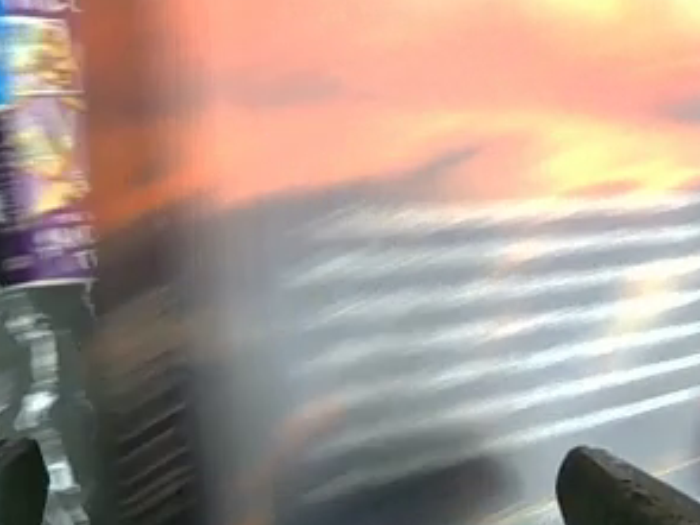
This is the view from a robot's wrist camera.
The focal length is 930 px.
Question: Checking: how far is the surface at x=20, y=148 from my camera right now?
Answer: approximately 17.8 in

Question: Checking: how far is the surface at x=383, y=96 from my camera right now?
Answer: approximately 5.3 in

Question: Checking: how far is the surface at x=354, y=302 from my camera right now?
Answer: approximately 5.2 in

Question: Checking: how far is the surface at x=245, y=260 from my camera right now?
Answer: approximately 4.7 in

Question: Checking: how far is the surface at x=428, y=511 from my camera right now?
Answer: approximately 5.5 in

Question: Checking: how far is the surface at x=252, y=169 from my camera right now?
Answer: approximately 4.8 in

